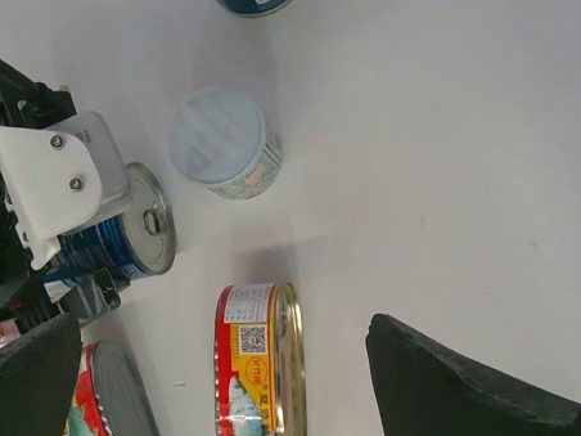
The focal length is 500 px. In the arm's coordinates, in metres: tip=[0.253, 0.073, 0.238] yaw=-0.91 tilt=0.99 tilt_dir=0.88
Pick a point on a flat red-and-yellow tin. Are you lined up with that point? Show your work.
Flat red-and-yellow tin: at (261, 389)
Spot straight below the gripper: (322, 306)
Gap right in the image ≈ -0.030 m
Gap up in the image ≈ -0.050 m
Image right, in the arm's axes = (cos(yaw), sin(yaw)) = (cos(-0.91), sin(-0.91)) = (0.614, -0.790)
Image up, in the arm's axes = (-sin(yaw), cos(yaw)) = (0.790, 0.614)
Move = gap right · image right + gap up · image up = -0.030 · (0.614, -0.790) + (-0.050) · (0.790, 0.614) = (-0.058, -0.007) m
Goal = tip + move = (0.253, 0.073) + (-0.058, -0.007) = (0.195, 0.066) m
Distance to move = √((-0.058)² + (-0.007)²) = 0.058 m
Lined up (within 0.02 m)? 0.058 ≥ 0.02, so no
